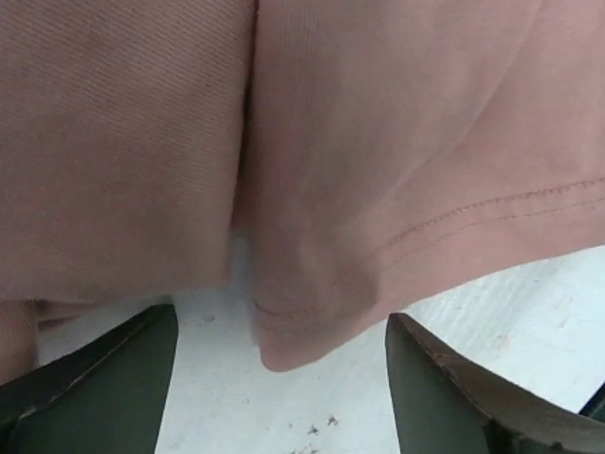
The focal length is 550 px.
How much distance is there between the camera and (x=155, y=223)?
0.347 feet

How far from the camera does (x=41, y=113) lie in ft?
0.286

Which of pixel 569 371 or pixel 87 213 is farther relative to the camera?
pixel 569 371

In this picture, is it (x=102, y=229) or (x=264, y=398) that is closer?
(x=102, y=229)

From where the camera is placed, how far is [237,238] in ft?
0.471

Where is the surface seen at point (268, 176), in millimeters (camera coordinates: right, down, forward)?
(-7, -11, 117)

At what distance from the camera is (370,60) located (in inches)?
4.11

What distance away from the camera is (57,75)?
0.086 metres

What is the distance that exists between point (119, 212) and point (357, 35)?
54 millimetres

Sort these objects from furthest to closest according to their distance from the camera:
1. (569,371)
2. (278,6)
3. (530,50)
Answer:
(569,371)
(530,50)
(278,6)

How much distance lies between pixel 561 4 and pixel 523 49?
0.037ft

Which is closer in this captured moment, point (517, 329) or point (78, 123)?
point (78, 123)

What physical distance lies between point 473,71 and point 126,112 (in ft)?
0.225

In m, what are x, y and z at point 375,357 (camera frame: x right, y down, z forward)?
(0.024, 0.043, 0.181)

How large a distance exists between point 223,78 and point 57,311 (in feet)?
0.223

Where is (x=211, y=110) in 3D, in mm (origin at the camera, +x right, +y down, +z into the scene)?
(-16, -21, 99)

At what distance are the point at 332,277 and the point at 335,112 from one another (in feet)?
0.168

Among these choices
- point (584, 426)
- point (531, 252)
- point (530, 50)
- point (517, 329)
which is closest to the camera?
point (584, 426)

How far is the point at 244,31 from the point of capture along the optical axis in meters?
0.096

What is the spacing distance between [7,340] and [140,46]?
6.5 cm

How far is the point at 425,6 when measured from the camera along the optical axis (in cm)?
10.2

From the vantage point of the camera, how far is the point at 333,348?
0.161m

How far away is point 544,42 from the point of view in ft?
0.412
